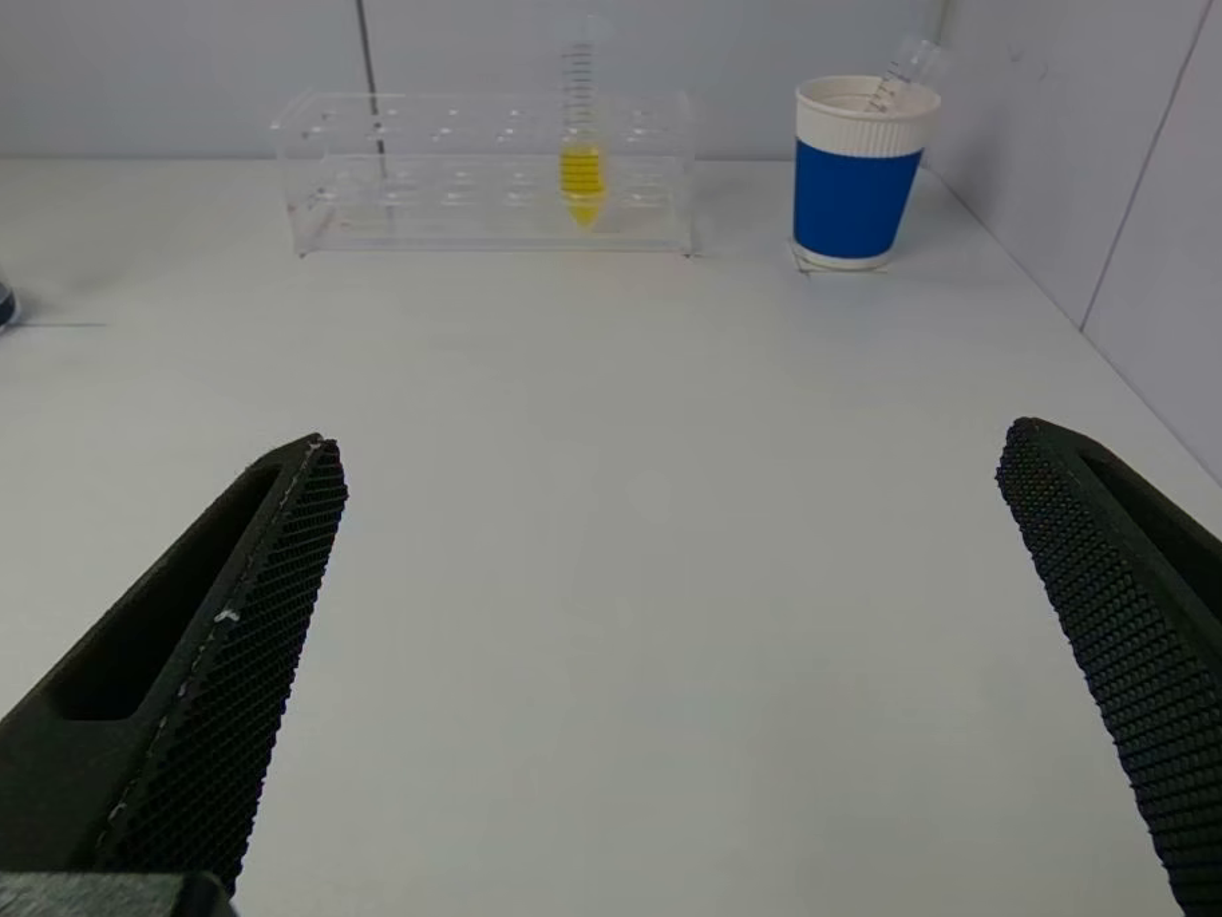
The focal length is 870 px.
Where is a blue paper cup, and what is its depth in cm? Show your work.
Position in the image: (857, 146)
Edge pixels: (864, 268), (869, 77)
Span in the image = √((869 - 864)² + (268 - 77)²) = 191 px
True span ≈ 10.9 cm
Depth = focal length × true span / span in the image = 870 × 10.9 / 191 = 49.6 cm
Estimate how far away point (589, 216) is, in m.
0.518
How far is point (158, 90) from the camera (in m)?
0.625
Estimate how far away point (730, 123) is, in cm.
64.6
